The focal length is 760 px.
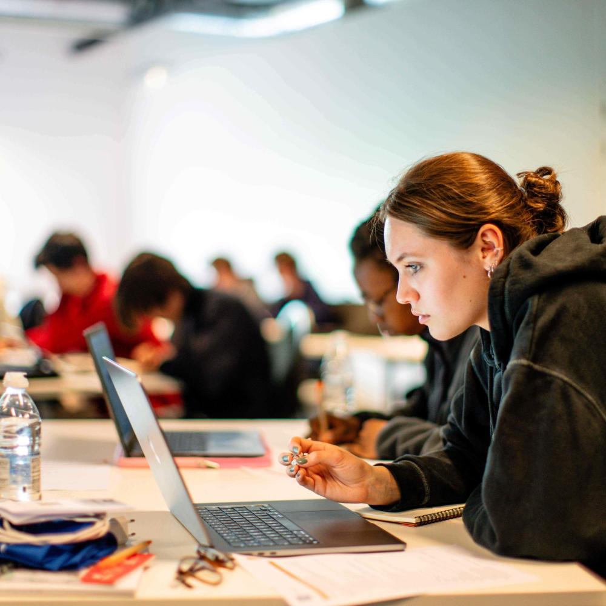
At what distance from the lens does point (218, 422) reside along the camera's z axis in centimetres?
224

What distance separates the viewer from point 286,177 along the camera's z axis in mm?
7359

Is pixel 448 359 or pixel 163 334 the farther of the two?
pixel 163 334

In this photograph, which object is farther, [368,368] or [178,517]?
[368,368]

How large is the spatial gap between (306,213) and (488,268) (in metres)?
6.07

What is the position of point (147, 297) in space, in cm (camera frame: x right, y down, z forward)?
(-63, -2, 306)

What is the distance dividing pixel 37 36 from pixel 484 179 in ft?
27.7

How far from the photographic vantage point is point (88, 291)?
154 inches

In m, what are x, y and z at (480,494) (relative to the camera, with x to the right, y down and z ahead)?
(0.27, 0.29, 1.15)

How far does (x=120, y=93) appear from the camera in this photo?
29.7 ft

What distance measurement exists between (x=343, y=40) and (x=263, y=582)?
5978 millimetres

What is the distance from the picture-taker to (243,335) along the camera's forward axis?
3.25 meters

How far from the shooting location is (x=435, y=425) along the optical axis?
67.6 inches

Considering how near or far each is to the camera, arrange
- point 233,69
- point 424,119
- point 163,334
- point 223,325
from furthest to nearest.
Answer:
point 233,69
point 163,334
point 424,119
point 223,325

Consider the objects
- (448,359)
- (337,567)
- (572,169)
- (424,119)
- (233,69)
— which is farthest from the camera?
(233,69)

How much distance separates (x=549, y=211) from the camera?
1254 millimetres

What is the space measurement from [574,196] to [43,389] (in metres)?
2.01

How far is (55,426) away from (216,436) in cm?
50

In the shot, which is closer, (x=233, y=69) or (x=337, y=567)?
(x=337, y=567)

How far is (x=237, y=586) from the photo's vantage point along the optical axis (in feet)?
2.90

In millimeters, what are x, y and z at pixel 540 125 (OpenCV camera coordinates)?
(825, -615, 2643)

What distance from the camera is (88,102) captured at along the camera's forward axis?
8.91 m

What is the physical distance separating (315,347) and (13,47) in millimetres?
5370
